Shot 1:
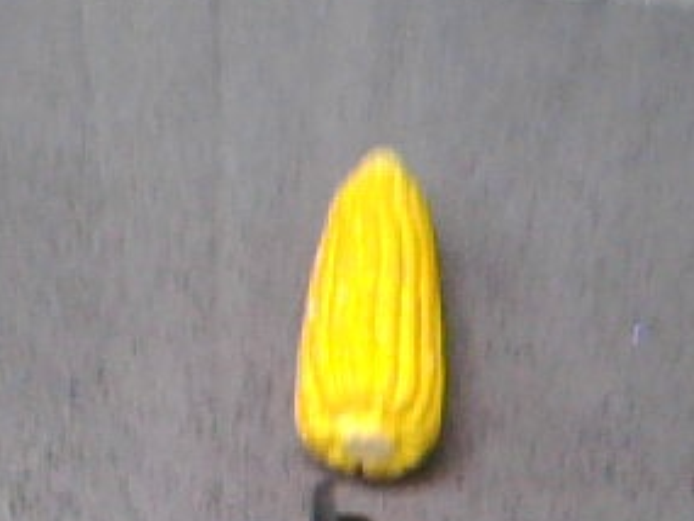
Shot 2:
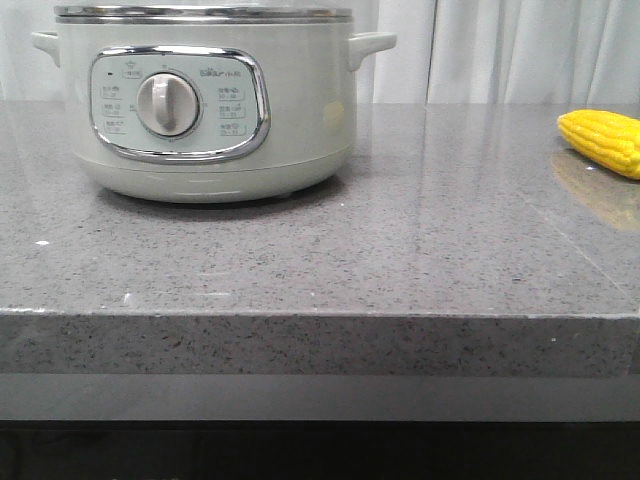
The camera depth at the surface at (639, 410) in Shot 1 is 46 centimetres.
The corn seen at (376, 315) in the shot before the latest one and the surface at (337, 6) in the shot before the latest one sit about 35 centimetres from each other.
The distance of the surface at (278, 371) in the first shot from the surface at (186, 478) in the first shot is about 7 centimetres.
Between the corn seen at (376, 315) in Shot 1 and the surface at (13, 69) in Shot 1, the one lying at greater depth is the surface at (13, 69) in Shot 1.
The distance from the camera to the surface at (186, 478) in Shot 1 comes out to 41 centimetres.
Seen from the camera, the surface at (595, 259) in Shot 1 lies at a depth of 53 centimetres.
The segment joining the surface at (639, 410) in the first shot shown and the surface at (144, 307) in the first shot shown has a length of 20 centimetres.
